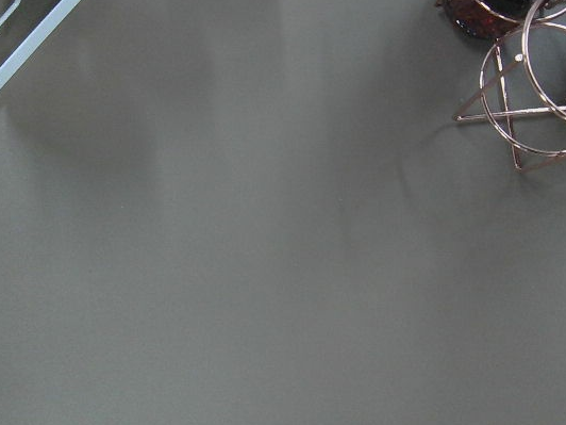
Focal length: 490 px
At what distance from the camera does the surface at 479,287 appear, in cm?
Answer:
Around 35.3 cm
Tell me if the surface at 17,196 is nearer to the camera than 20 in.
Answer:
Yes
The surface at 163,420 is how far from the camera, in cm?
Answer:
Around 34.9 cm
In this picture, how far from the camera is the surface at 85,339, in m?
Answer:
Around 0.357 m
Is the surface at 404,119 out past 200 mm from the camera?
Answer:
Yes
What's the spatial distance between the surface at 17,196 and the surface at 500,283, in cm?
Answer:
Around 35.7 cm
